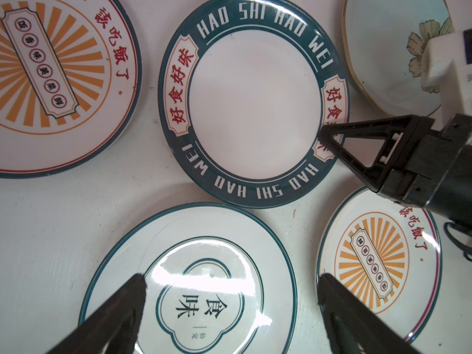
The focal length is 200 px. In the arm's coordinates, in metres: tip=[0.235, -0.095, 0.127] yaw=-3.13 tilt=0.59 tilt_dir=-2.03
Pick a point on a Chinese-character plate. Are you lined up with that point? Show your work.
Chinese-character plate: pixel (201, 301)
Going straight down, the gripper lands at: (199, 233)
Gap right in the picture ≈ 0.002 m
Gap up in the picture ≈ -0.063 m
Picture right, in the arm's axes = (cos(yaw), sin(yaw)) = (cos(-3.13), sin(-3.13)) = (-1.000, -0.012)
Picture up, in the arm's axes = (-sin(yaw), cos(yaw)) = (0.012, -1.000)
Move = gap right × picture right + gap up × picture up = 0.002 × (-1.000, -0.012) + (-0.063) × (0.012, -1.000) = (-0.003, 0.063) m
New position = tip + move = (0.235, -0.095) + (-0.003, 0.063) = (0.232, -0.032) m
Length of the move = √((-0.003)² + 0.063²) = 0.063 m
Lined up (within 0.02 m)? 0.063 ≥ 0.02, so no
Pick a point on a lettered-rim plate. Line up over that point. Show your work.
Lettered-rim plate: pixel (253, 103)
Going straight down, the gripper lands at: (199, 233)
Gap right in the picture ≈ 0.060 m
Gap up in the picture ≈ 0.130 m
Picture right, in the arm's axes = (cos(yaw), sin(yaw)) = (cos(-3.13), sin(-3.13)) = (-1.000, -0.012)
Picture up, in the arm's axes = (-sin(yaw), cos(yaw)) = (0.012, -1.000)
Move = gap right × picture right + gap up × picture up = 0.060 × (-1.000, -0.012) + 0.130 × (0.012, -1.000) = (-0.058, -0.131) m
New position = tip + move = (0.235, -0.095) + (-0.058, -0.131) = (0.177, -0.226) m
Length of the move = √((-0.058)² + (-0.131)²) = 0.143 m
Lined up already (within 0.02 m)? 0.143 ≥ 0.02, so no
